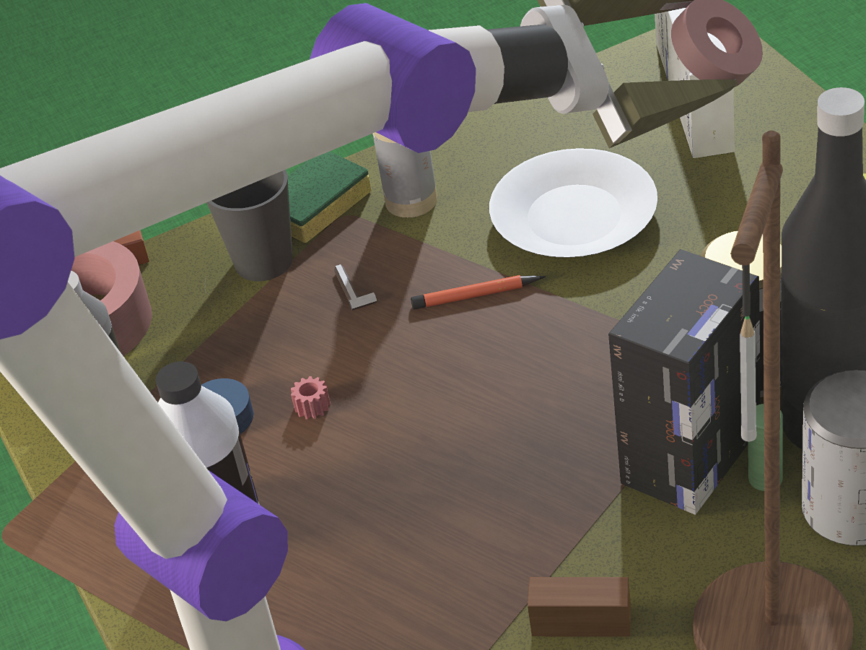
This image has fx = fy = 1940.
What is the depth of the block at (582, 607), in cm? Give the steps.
Actual size ~ 7.0 cm
Opposite edges: (527, 607), (630, 607)
Size in the image = 630 - 527 = 103 px
Distance = focal length * actual size / size in the image = 1940 * 7.0 / 103 = 131.8 cm
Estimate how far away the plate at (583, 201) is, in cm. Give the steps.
Actual size ~ 14.4 cm
Opposite edges: (489, 209), (657, 196)
Size in the image = sqrt((657 - 489)**2 + (209 - 196)**2) = 169 px
Distance = focal length * actual size / size in the image = 1940 * 14.4 / 169 = 165.3 cm
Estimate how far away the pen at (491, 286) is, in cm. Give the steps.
Actual size ~ 11.4 cm
Opposite edges: (411, 303), (545, 276)
Size in the image = sqrt((545 - 411)**2 + (303 - 276)**2) = 137 px
Distance = focal length * actual size / size in the image = 1940 * 11.4 / 137 = 161.4 cm
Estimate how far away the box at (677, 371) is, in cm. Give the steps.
Actual size ~ 18.7 cm
Opposite edges: (675, 254), (680, 508)
Size in the image = sqrt((680 - 675)**2 + (508 - 254)**2) = 254 px
Distance = focal length * actual size / size in the image = 1940 * 18.7 / 254 = 142.8 cm
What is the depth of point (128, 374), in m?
1.065
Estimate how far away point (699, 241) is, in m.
1.636
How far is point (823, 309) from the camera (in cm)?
134.4
